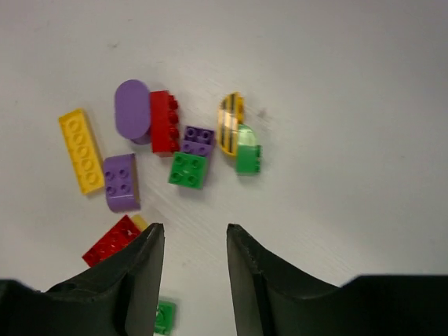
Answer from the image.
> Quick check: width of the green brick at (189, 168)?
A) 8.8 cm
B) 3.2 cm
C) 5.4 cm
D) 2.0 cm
B)
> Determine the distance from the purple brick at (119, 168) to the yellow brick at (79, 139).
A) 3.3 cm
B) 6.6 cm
B)
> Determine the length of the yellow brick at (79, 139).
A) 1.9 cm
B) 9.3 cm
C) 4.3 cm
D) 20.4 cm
B)
